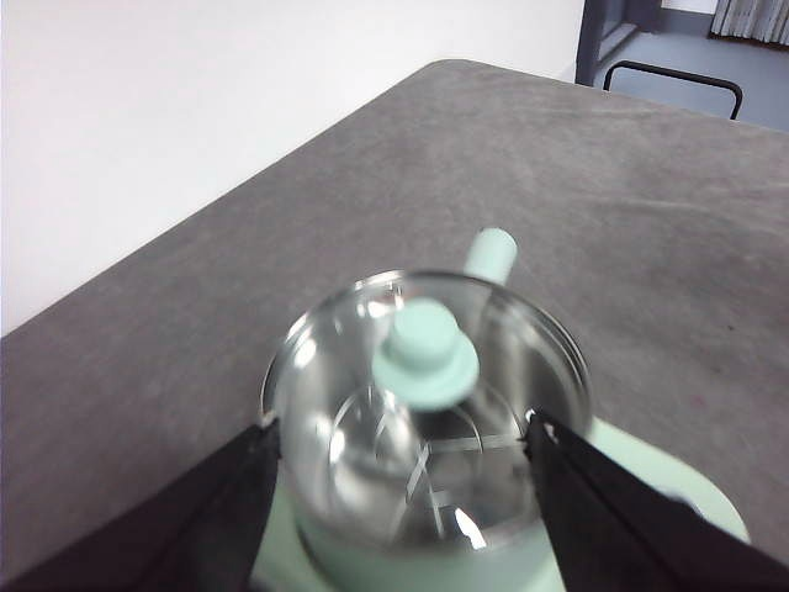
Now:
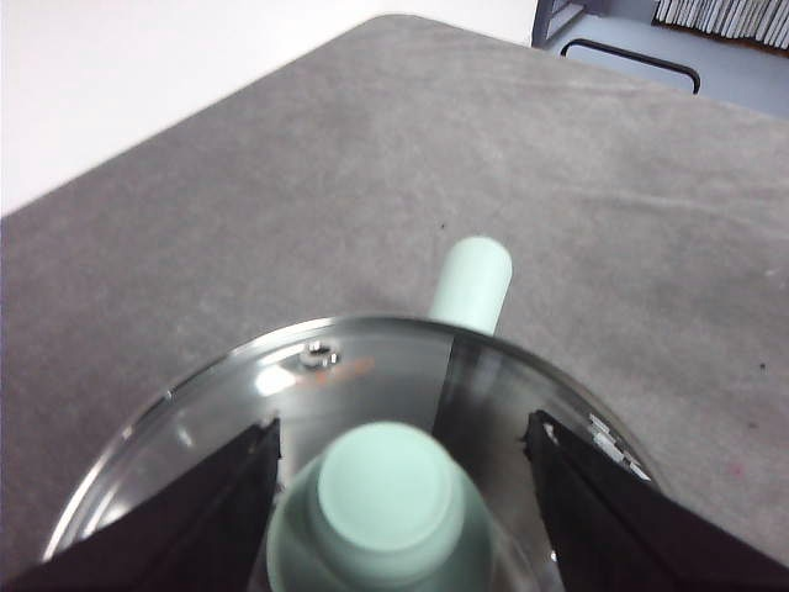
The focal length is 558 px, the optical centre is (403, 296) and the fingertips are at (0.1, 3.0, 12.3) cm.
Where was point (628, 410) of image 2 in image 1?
[618, 359]
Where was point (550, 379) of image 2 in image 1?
[528, 305]
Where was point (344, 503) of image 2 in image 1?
[405, 326]
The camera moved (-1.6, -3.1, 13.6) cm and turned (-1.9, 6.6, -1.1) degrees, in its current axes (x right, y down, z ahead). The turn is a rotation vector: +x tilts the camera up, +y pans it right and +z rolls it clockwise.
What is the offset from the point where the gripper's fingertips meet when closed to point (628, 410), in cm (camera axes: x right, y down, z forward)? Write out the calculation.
Same point in image 1: (618, 359)
Lens distortion: small
With the camera's turn undone = (618, 359) rotated by (1.9, -6.6, 1.1) degrees = (545, 342)
Disparity in x = 545 - 628 = -83 px
Pixels from centre = 545 - 403 = 142 px
Depth = (focal length * move right - pixels from centre * move ahead) / disparity = (558 * (-1.6) - 142 * 13.6) / (-83) = (-892.8 - 1931.2) / (-83) = -2824 / (-83) = 34.0 cm
Right of the camera = (x - centre x) * depth / focal length = (628 - 403) * 34.0 / 558 = 13.7 cm
Down from the camera = (y - centre y) * depth / focal length = (410 - 296) * 34.0 / 558 = 6.9 cm
Offset = (right, down, depth) - fingertips = (13.7, 6.9, 34.0) - (0.1, 3.0, 12.3) = (13.6, 3.9, 21.7) cm
Would closing now pinch that exact spot? no
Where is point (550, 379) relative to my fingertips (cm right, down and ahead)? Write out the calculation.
Same point in image 1: (528, 305)
Lens distortion: small
With the camera's turn undone = (528, 305) rotated by (1.9, -6.6, 1.1) degrees = (462, 288)
Disparity in y = 288 - 379 = -91 px
Pixels from centre = 288 - 296 = -8 px
Depth = (focal length * move down - pixels from centre * move ahead) / disparity = (558 * (-3.1) - (-8) * 13.6) / (-91) = (-1729.8 - (-108.8)) / (-91) = -1621 / (-91) = 17.8 cm
Right of the camera = (x - centre x) * depth / focal length = (550 - 403) * 17.8 / 558 = 4.7 cm
Down from the camera = (y - centre y) * depth / focal length = (379 - 296) * 17.8 / 558 = 2.6 cm
Offset = (right, down, depth) - fingertips = (4.7, 2.6, 17.8) - (0.1, 3.0, 12.3) = (4.6, -0.4, 5.5) cm
Would closing now pinch that exact spot? no
